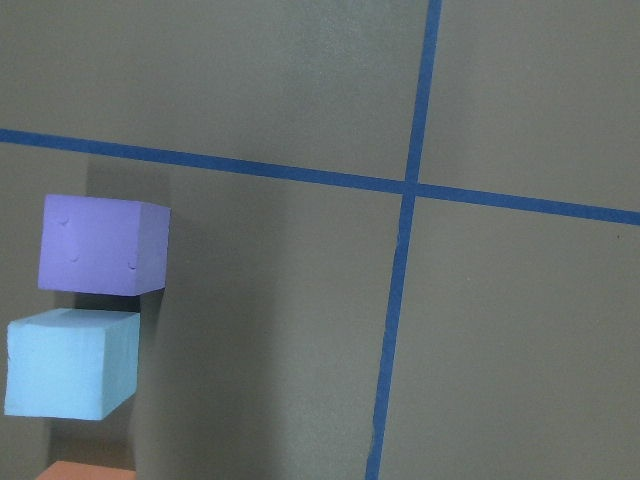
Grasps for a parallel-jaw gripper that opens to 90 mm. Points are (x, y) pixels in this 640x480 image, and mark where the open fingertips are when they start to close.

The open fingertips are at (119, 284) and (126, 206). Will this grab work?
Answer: No

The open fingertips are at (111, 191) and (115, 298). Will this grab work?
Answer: Yes

